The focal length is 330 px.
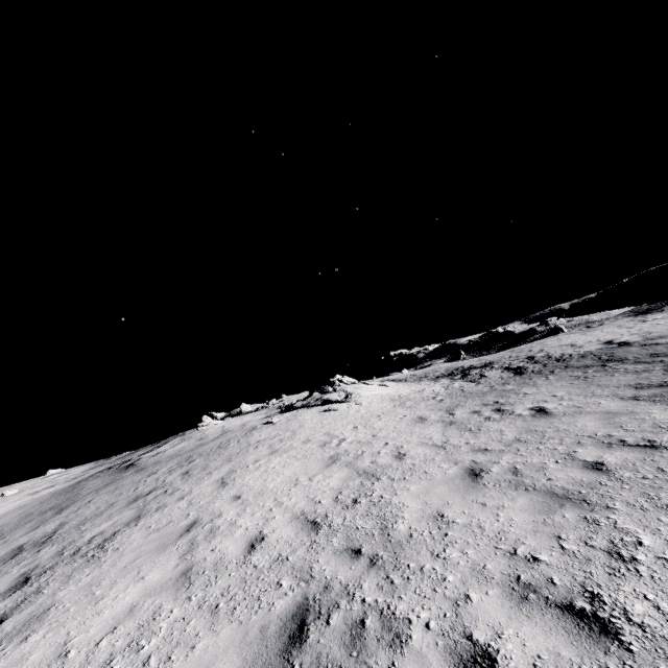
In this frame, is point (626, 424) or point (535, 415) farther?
point (535, 415)

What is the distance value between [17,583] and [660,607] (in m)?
10.0

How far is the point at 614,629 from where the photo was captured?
274 centimetres

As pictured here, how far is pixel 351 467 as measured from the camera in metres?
8.56

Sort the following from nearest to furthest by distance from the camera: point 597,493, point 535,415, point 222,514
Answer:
point 597,493 < point 222,514 < point 535,415

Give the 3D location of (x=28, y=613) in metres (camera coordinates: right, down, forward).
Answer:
(-4.92, 4.50, 5.38)

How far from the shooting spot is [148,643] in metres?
4.09

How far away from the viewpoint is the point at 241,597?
14.8 feet

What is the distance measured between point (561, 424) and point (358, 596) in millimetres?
6411

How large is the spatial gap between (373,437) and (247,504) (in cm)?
464

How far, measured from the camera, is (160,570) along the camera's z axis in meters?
5.63

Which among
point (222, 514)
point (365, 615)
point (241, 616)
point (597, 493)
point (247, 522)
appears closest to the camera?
point (365, 615)

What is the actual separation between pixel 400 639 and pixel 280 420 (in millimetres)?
13152

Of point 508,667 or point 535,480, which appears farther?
point 535,480

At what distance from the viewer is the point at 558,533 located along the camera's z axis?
408cm

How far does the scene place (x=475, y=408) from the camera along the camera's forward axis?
38.5 feet

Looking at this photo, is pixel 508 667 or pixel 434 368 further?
pixel 434 368

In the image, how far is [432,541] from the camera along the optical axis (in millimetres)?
4613

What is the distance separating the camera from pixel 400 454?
28.6ft

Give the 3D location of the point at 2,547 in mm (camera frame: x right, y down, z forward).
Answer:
(-8813, 5677, 8883)

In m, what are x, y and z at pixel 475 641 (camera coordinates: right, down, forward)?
(1.27, 2.75, 2.99)

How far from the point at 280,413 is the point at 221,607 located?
53.8 feet

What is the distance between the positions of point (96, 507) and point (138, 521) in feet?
10.2
